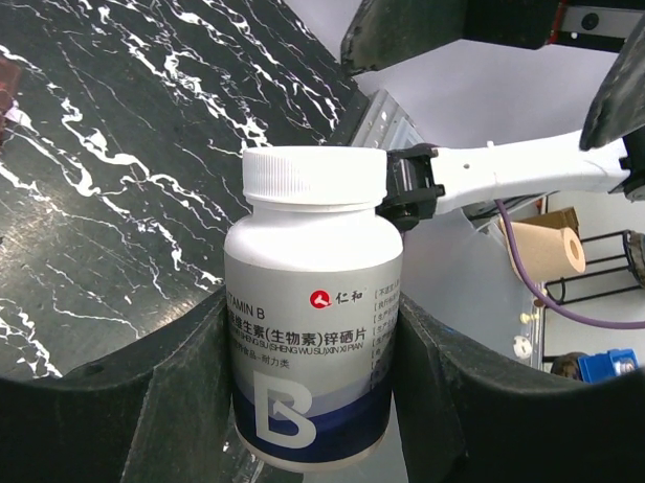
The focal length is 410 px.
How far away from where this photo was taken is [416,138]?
29.75 inches

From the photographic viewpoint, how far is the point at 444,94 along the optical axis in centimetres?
70.3

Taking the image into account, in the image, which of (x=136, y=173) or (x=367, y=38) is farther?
(x=136, y=173)

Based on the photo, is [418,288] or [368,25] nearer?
[368,25]

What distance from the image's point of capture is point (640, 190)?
42.4 cm

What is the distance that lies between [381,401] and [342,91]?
612 millimetres

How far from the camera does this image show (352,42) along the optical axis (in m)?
0.144

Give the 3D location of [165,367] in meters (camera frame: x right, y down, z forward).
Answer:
(-0.030, 0.024, 0.077)

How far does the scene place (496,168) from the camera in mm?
439

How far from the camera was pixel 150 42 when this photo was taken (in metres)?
0.451

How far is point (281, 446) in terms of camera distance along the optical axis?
10.8cm

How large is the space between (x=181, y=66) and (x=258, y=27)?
158 mm

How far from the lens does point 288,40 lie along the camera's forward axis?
60.6cm

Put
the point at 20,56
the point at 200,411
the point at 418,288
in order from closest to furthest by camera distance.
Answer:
the point at 200,411 < the point at 20,56 < the point at 418,288

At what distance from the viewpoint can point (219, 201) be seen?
0.449 meters

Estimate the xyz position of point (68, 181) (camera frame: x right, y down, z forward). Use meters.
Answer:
(-0.223, -0.053, 0.355)

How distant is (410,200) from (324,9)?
1.250 ft

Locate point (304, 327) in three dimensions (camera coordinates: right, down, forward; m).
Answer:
(-0.004, 0.021, 0.099)

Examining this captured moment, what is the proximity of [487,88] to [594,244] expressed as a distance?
2.369m

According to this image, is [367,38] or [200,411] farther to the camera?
[367,38]

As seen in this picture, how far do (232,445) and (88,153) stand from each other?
30.5 cm

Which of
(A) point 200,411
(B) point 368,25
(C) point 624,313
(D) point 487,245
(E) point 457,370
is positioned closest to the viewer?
(E) point 457,370

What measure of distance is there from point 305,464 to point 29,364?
29.0 cm
